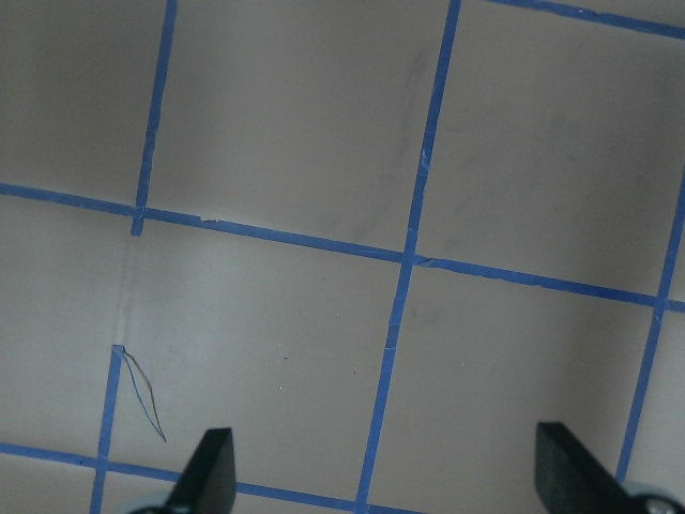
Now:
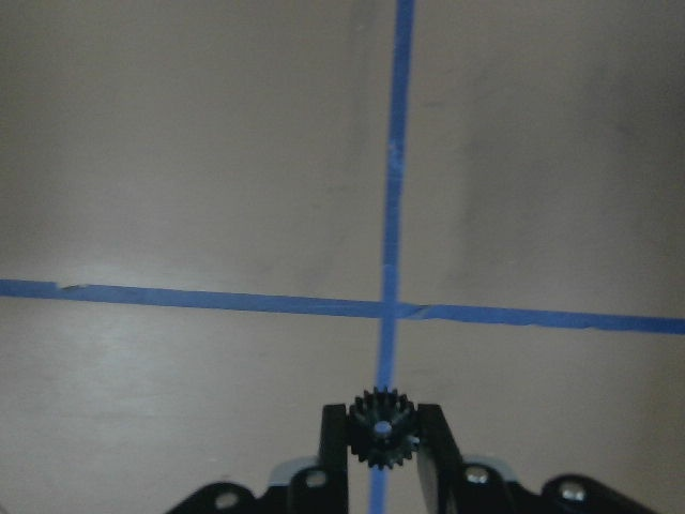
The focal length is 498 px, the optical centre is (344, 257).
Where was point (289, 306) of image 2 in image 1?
[344, 249]
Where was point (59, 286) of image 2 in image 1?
[202, 219]
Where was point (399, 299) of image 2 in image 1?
[415, 252]
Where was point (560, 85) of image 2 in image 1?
[532, 126]
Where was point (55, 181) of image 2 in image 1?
[209, 152]
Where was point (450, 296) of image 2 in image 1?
[448, 254]
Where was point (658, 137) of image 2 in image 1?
[593, 166]
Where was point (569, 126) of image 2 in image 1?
[536, 153]
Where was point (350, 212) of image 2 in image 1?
[390, 192]
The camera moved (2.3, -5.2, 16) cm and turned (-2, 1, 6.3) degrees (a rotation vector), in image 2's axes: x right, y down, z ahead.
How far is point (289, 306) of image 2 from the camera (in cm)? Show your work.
Same point in image 1: (344, 249)
Lens distortion: small
Without the rotation = (344, 249) rotated by (2, -1, -6.3) degrees = (333, 232)
Parallax in y = 232 - 306 = -74 px
Pixels from centre = 232 - 257 = -25 px
Depth = (focal length * move down - pixels from centre * move ahead) / parallax = (498 * (-5.2) - (-25) * 16) / (-74) = (-2589.6 - (-400)) / (-74) = -2189.6 / (-74) = 29.6 cm
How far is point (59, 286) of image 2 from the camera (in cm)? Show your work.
Same point in image 1: (202, 219)
Lens distortion: small
Without the rotation = (202, 219) rotated by (2, -1, -6.3) degrees = (188, 218)
Parallax in x = 188 - 59 = 129 px
Pixels from centre = 188 - 344 = -156 px
Depth = (focal length * move right - pixels from centre * move ahead) / parallax = (498 * 2.3 - (-156) * 16) / 129 = (1145.4 - (-2496)) / 129 = 3641.4 / 129 = 28.2 cm
